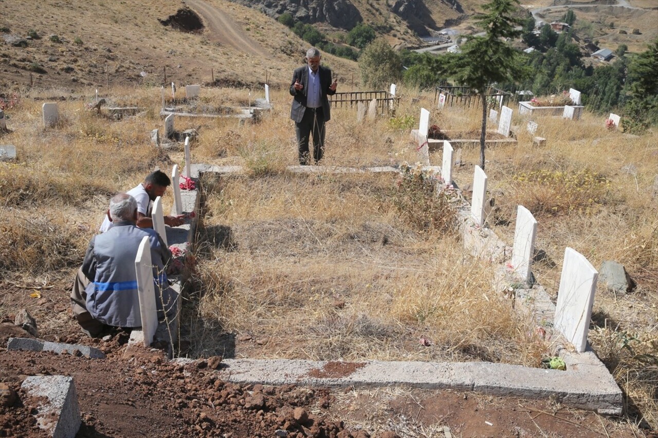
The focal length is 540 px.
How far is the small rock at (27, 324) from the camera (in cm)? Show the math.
Endpoints: (14, 318), (38, 333)
True span ≈ 20.1 cm
Apparent span = √((38 - 14)² + (333 - 318)²) = 28 px
Distance = focal length · true span / apparent span = 540 · 20.1 / 28 = 387.6 cm
